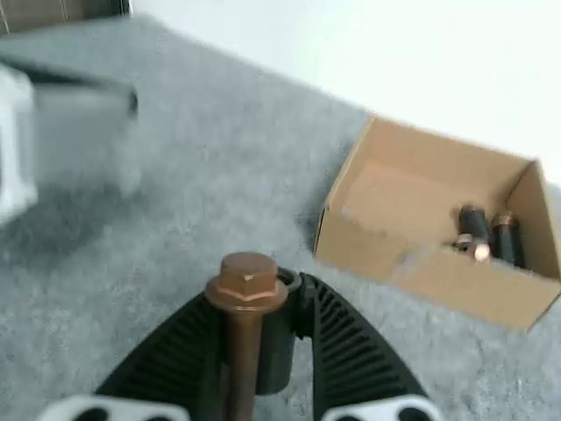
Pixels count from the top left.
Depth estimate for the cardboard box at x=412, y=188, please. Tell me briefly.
Maybe 369 millimetres.
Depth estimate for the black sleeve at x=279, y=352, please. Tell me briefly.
Maybe 120 millimetres.
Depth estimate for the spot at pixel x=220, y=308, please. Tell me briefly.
Maybe 103 millimetres.
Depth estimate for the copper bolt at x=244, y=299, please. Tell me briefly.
Maybe 104 millimetres.
